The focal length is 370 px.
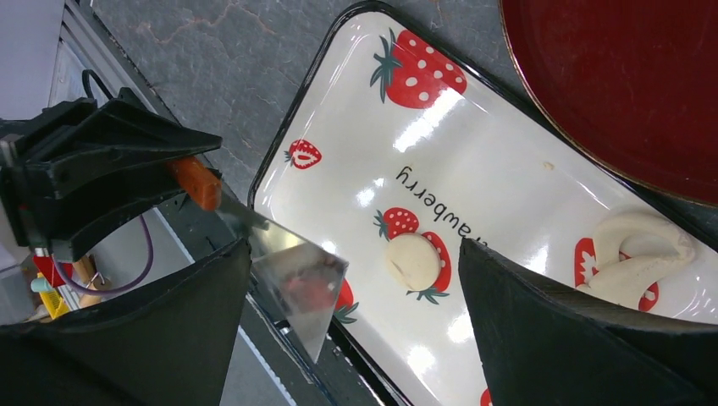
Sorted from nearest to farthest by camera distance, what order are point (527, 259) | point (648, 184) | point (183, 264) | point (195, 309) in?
point (195, 309) < point (648, 184) < point (527, 259) < point (183, 264)

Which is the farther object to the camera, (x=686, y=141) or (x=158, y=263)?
(x=158, y=263)

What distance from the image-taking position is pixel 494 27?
264mm

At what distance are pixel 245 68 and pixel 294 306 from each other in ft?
0.970

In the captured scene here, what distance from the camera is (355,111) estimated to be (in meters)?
0.333

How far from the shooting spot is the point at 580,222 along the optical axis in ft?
0.829

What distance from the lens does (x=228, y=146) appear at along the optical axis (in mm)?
439

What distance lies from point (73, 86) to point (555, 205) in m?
0.754

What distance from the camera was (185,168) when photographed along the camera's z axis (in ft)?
0.867

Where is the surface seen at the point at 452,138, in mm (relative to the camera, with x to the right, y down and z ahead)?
(76, -53, 291)

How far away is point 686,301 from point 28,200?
390mm

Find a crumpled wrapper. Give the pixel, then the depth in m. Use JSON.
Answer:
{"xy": [640, 254], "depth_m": 0.232}

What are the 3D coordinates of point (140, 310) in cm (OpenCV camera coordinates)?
(-4.6, 2.3, 7.7)

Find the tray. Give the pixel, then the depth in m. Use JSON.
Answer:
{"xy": [509, 195], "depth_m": 0.275}

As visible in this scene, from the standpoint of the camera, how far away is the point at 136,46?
1.662 feet

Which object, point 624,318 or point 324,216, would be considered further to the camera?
point 324,216

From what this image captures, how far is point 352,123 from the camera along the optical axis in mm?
337

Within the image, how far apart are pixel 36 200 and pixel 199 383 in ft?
0.584

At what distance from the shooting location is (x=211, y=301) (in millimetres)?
109
